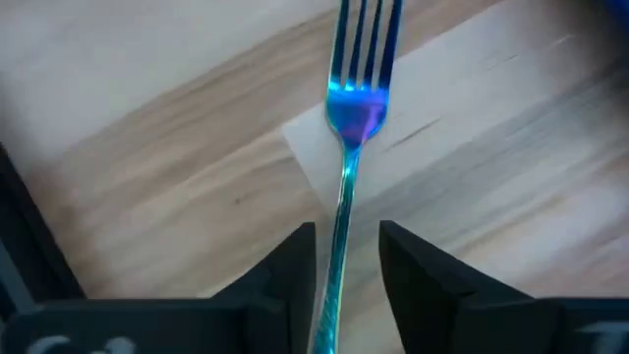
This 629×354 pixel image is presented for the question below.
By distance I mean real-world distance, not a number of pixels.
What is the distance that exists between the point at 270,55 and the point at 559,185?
0.136m

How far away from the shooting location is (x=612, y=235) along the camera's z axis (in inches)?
5.31

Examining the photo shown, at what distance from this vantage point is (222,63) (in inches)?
5.35

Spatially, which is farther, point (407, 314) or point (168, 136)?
point (168, 136)

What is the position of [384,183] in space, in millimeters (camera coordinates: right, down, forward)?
(28, 1, 135)

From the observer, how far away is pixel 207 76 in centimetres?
13.6

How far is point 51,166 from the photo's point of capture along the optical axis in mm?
133

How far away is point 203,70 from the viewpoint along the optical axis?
136 millimetres

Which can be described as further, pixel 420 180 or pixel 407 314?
pixel 420 180

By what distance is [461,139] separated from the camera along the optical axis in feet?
0.446

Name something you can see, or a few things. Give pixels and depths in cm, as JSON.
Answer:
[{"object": "fork", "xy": [356, 109], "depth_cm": 13.1}, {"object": "thin handle", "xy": [339, 255], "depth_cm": 13.0}]

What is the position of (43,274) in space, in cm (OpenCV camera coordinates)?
(-10.8, 3.7, 12.4)

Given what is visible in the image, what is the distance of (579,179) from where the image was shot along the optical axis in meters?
0.136

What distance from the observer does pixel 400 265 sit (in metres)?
0.084

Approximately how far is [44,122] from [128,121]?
3.6 centimetres

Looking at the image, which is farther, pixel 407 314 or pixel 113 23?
pixel 113 23

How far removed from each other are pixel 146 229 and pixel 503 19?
178mm

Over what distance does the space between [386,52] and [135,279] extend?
14.1cm
